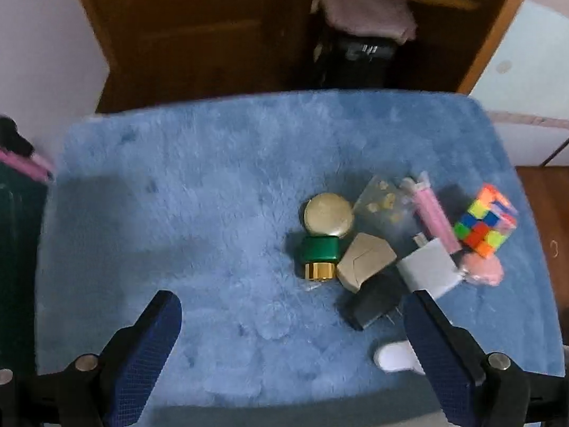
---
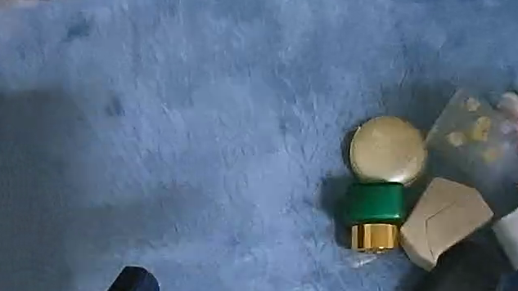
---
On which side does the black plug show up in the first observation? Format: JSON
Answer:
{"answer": "right"}
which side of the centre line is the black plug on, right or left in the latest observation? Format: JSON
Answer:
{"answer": "right"}
